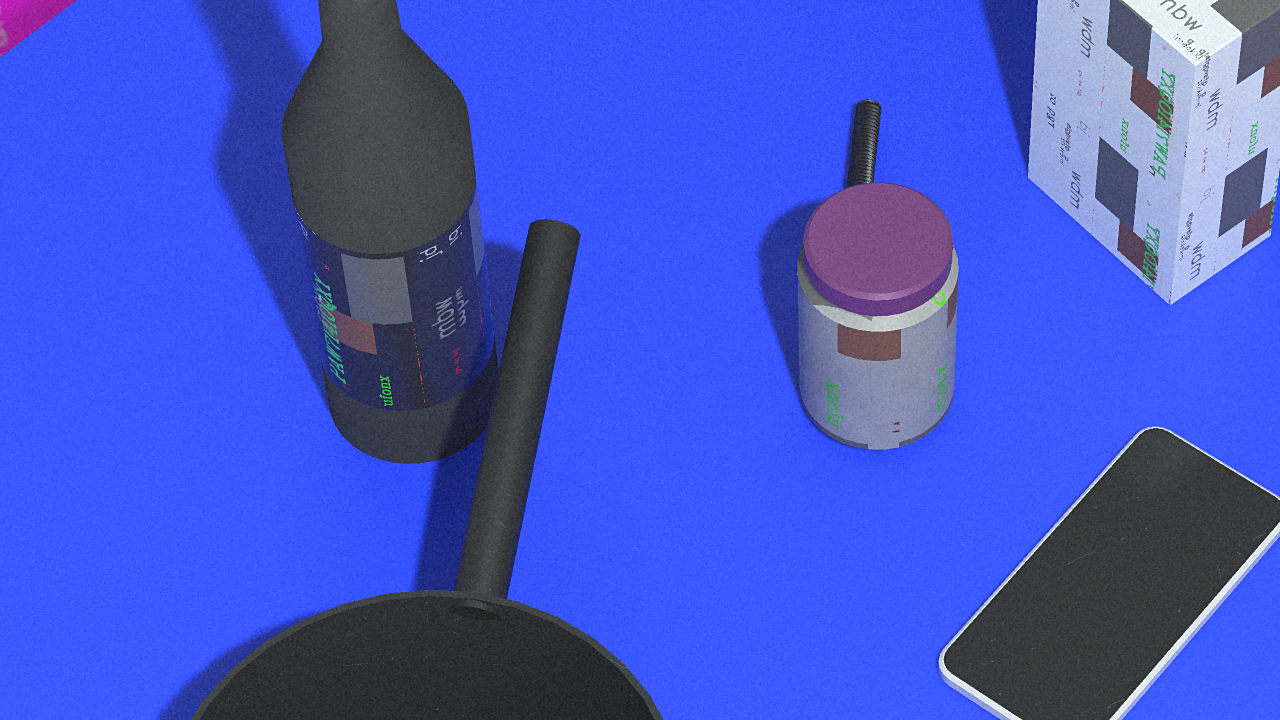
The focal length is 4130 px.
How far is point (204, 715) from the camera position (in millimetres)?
1591

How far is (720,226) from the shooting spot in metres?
1.864

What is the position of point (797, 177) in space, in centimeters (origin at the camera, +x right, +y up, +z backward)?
(7.2, 8.3, -187.9)

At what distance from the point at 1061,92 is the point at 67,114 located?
465mm

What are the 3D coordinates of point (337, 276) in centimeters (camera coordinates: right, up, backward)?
(-12.4, 3.4, -169.4)

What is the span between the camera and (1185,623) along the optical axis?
1720mm

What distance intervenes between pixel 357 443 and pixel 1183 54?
1.296 feet

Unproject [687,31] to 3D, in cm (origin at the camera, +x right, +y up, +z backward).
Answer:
(2.2, 15.4, -193.3)

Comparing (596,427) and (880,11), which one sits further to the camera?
(880,11)

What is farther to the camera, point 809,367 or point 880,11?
point 880,11

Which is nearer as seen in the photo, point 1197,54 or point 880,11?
point 1197,54

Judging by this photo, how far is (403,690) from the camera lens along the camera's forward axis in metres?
1.668

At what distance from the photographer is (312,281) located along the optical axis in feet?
5.638

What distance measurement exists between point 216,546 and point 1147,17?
17.92 inches

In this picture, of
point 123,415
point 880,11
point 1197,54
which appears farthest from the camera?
point 880,11

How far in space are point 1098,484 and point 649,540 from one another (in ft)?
0.634

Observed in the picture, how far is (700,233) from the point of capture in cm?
186.2

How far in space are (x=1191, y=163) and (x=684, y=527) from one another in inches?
10.46

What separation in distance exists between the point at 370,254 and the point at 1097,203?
35.1 centimetres

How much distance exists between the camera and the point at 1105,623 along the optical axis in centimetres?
172.2

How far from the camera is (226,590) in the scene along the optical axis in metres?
1.759

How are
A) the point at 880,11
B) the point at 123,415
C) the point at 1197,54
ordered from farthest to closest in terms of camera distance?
the point at 880,11, the point at 123,415, the point at 1197,54

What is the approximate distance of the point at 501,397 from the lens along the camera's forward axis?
1.654 metres
